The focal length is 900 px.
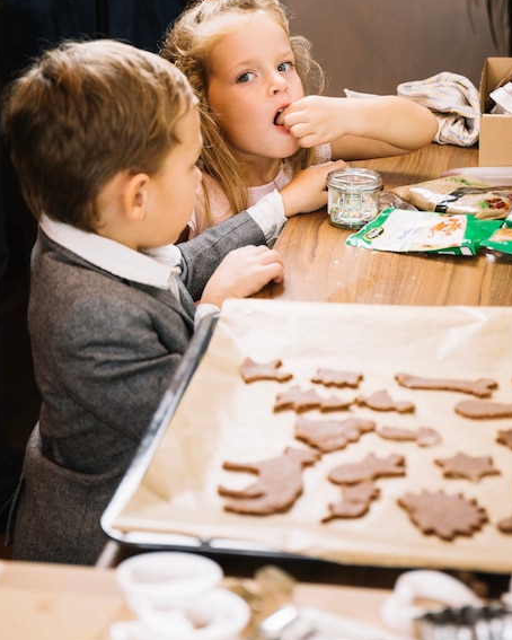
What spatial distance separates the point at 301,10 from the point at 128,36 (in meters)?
0.64

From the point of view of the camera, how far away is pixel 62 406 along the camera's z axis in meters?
1.18

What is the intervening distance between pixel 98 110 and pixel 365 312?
43 centimetres

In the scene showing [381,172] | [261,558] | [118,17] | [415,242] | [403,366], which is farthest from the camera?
[118,17]

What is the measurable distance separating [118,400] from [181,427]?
0.18m

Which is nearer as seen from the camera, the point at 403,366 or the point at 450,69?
the point at 403,366

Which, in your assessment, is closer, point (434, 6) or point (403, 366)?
point (403, 366)

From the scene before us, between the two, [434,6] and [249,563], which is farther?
[434,6]

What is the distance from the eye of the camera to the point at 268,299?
4.23ft

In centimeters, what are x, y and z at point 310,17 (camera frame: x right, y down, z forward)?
(20, -109, 327)

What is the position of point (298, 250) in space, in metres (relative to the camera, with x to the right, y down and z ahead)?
(0.07, -0.12, 1.51)

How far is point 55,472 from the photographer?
121cm

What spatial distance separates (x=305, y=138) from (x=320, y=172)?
0.09m

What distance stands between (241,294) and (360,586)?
0.66 m

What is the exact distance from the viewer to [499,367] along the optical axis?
106 centimetres

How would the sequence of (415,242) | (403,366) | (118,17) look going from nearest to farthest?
(403,366) → (415,242) → (118,17)

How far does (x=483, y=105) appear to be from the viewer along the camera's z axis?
209 cm

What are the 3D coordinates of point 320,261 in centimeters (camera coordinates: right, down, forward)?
(10, -9, 145)

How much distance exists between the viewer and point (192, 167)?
127 centimetres

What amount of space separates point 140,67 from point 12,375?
70.7 inches

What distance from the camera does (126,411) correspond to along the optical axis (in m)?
1.08

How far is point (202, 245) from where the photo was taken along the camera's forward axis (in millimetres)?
1573

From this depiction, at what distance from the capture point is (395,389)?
101 centimetres
